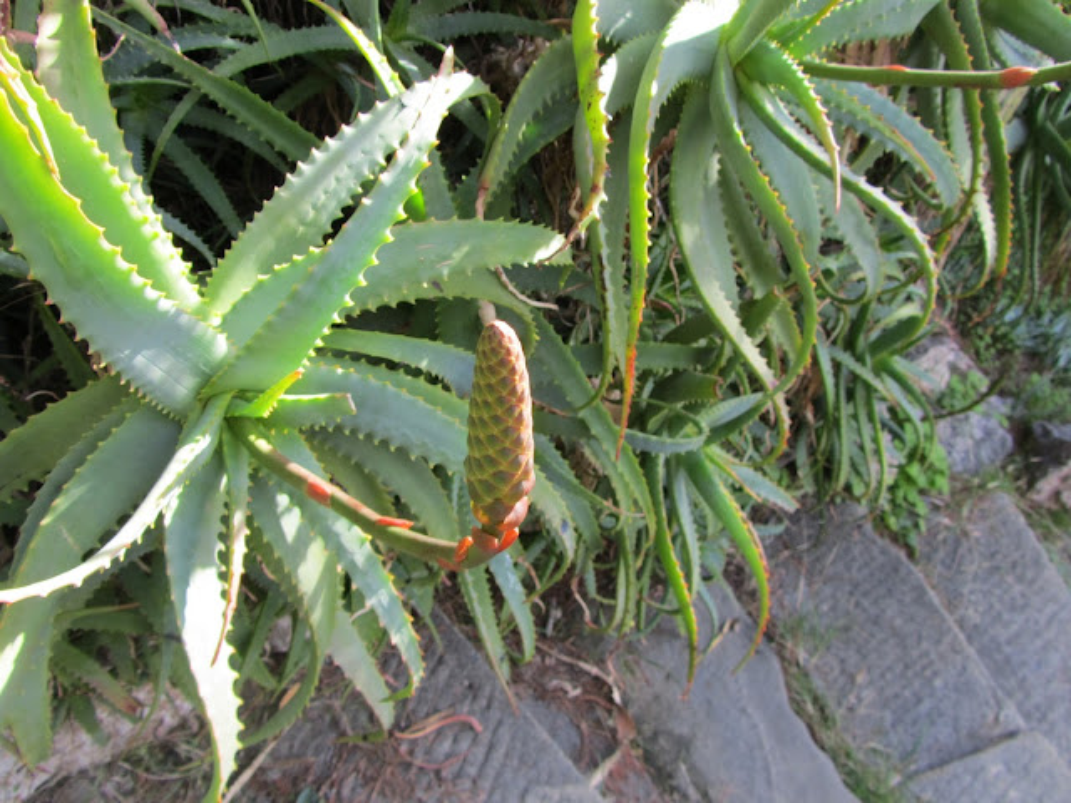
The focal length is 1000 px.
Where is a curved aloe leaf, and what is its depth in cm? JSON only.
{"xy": [767, 206], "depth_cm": 102.2}
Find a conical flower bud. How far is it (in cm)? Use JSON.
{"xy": [501, 432], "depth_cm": 57.7}
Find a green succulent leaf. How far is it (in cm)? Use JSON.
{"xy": [332, 265], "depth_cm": 79.0}
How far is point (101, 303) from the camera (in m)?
0.750
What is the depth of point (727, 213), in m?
1.152
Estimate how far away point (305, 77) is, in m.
1.162
